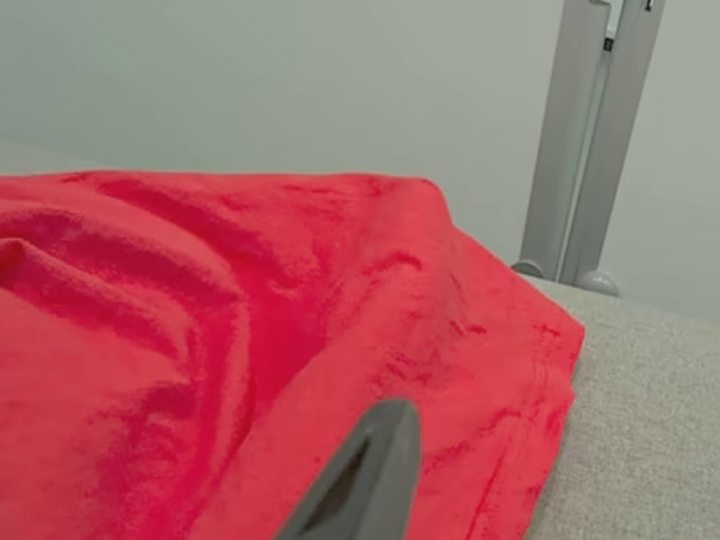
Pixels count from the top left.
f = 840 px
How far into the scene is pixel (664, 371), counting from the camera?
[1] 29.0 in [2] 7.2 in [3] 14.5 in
[3]
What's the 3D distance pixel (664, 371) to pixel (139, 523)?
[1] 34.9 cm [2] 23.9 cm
[2]
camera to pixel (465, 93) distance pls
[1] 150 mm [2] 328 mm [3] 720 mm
[3]
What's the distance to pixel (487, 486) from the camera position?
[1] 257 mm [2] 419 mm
[1]
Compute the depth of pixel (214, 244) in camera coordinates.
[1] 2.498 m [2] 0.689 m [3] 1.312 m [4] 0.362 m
[4]
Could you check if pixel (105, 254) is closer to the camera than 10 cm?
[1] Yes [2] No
[2]
